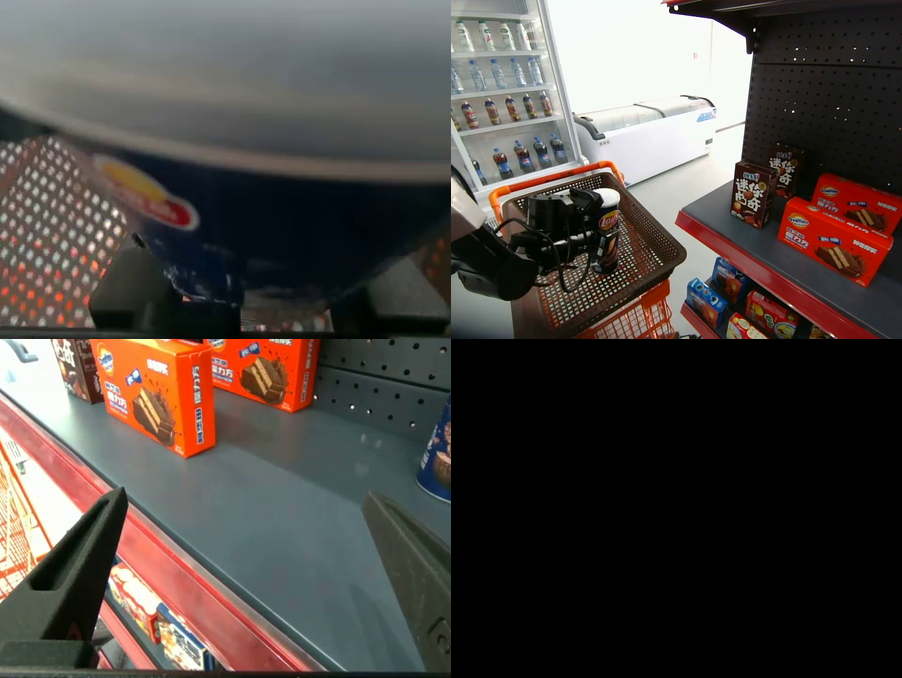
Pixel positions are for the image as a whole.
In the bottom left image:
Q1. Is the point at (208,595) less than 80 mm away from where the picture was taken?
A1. no

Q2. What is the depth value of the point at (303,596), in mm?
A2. 192 mm

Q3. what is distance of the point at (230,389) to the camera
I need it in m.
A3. 0.451 m

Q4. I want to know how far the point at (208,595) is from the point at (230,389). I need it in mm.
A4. 339 mm

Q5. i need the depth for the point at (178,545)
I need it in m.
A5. 0.225 m

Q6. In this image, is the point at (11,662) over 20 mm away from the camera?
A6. yes

